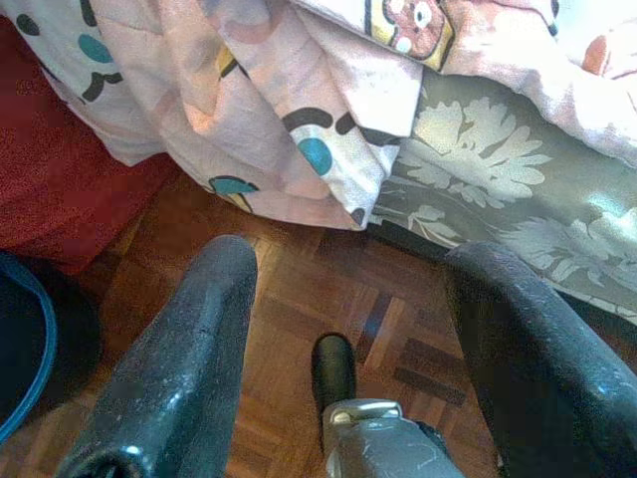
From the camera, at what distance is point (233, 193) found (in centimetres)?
35.6

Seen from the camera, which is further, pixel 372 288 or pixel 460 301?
pixel 372 288

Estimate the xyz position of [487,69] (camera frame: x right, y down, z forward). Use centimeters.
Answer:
(8.3, -8.6, 19.8)

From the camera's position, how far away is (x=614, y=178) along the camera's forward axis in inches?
8.79

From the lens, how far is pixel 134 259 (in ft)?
2.115

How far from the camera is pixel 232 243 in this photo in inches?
3.77

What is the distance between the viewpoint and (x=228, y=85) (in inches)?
8.38

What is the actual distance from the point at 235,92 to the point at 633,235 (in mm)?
254

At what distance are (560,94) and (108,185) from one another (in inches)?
19.78

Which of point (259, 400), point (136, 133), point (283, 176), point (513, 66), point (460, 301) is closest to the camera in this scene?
point (460, 301)

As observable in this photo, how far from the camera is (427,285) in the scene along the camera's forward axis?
64.6 cm

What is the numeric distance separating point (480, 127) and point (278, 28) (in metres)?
0.126

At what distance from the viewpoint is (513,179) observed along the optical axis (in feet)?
0.802

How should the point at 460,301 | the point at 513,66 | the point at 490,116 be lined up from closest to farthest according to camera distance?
the point at 460,301
the point at 513,66
the point at 490,116

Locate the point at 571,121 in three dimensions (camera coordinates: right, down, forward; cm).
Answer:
(12.6, -6.0, 19.9)

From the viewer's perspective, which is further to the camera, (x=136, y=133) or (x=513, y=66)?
(x=136, y=133)

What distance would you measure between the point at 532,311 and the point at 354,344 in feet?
1.940

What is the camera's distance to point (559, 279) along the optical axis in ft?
1.174

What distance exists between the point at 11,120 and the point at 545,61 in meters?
0.419

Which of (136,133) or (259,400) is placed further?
(259,400)

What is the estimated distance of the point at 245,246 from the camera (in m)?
0.097

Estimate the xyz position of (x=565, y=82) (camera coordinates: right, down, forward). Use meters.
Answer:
(0.120, -0.078, 0.194)

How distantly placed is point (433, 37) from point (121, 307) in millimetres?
622
